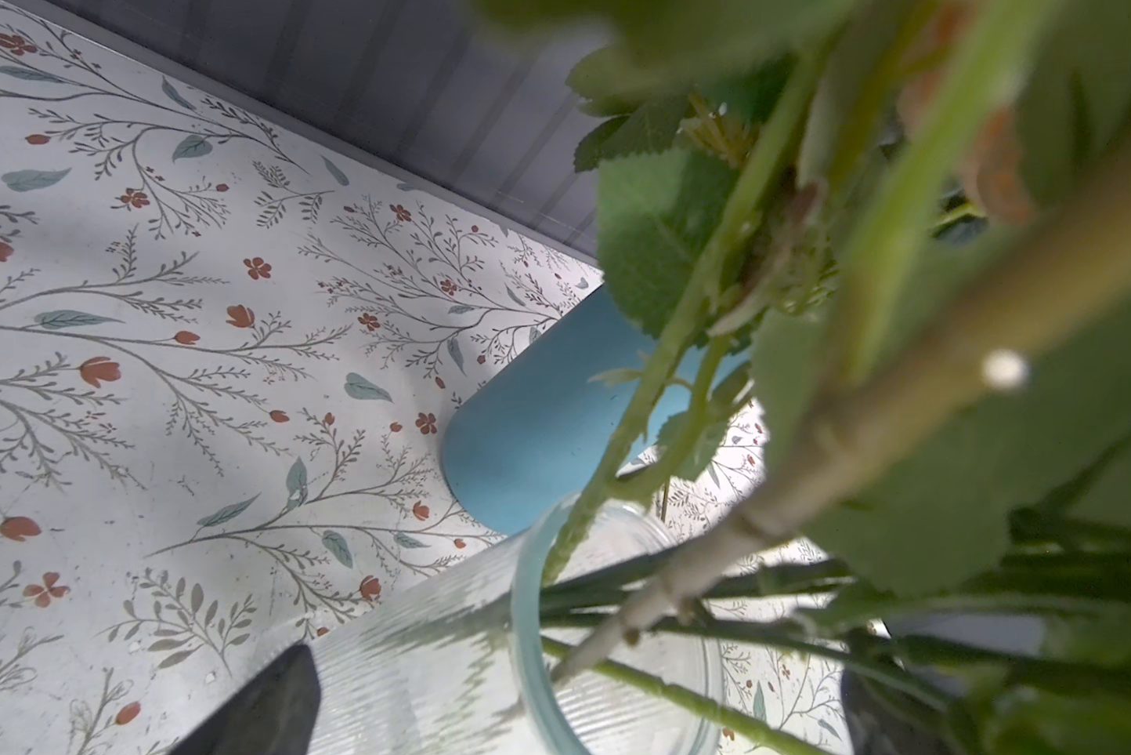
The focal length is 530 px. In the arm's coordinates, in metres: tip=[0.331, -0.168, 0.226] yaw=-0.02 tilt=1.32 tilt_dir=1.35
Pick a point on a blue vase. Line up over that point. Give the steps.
Blue vase: at (526, 436)
Where the gripper would land: (573, 675)
Offset right in the image ~ 0.065 m (measured parallel to the ground, though from here the point appears left of the landing spot)
Offset up in the image ~ 0.159 m
Image right, in the arm's axes = (cos(yaw), sin(yaw)) = (cos(-0.02), sin(-0.02)) = (1.000, -0.020)
Image up, in the arm's axes = (-sin(yaw), cos(yaw)) = (0.020, 1.000)
Move = offset right * image right + offset up * image up = 0.065 * (1.000, -0.020) + 0.159 * (0.020, 1.000) = (0.068, 0.158) m
Target = tip + move = (0.331, -0.168) + (0.068, 0.158) = (0.399, -0.010) m
Distance to move = sqrt(0.068**2 + 0.158**2) = 0.172 m
Lined up before moving (within 0.02 m)? 0.172 >= 0.02, so no
